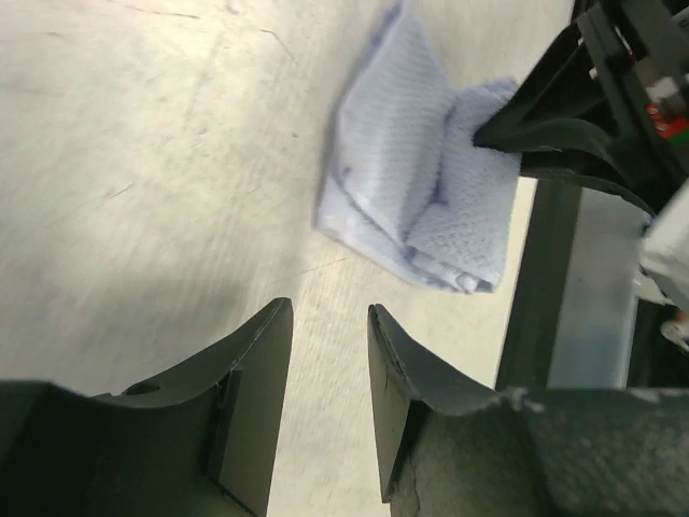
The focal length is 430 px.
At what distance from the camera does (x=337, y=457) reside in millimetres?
224

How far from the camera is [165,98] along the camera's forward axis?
147 mm

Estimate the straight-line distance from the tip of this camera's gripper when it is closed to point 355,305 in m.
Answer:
0.08

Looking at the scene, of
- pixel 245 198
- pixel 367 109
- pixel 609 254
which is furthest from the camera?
pixel 609 254

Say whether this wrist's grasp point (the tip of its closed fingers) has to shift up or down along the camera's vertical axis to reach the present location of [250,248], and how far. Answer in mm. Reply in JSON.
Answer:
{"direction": "up", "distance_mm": 23}

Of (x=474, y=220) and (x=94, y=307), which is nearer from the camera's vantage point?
(x=94, y=307)

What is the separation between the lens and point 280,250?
7.37 inches

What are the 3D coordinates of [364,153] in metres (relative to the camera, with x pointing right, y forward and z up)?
(0.011, 0.219, 0.057)

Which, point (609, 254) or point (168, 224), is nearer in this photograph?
point (168, 224)

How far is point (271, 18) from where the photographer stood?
176mm

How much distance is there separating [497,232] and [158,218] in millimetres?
171

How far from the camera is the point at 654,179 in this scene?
153mm

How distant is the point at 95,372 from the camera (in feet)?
0.45

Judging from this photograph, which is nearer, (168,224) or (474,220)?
(168,224)

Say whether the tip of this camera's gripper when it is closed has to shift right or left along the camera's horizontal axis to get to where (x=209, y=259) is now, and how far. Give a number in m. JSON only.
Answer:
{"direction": "left", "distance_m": 0.046}

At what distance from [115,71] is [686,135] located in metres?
0.19

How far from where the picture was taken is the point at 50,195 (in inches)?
4.89

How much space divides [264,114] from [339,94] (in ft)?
0.16

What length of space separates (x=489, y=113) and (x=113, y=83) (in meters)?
0.20

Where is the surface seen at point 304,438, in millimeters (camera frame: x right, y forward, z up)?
(-19, 206, -85)

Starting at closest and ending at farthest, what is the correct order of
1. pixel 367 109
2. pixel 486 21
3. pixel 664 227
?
pixel 664 227, pixel 367 109, pixel 486 21

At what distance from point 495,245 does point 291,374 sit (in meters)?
0.13

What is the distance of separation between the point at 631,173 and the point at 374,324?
11.1cm

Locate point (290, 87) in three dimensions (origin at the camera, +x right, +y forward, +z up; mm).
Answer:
(-23, 185, 77)

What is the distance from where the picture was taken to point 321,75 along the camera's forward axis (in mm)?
197

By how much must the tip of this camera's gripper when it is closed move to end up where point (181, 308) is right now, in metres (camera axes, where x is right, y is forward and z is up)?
(-0.055, 0.007, 0.000)

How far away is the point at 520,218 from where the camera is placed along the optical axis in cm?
37.5
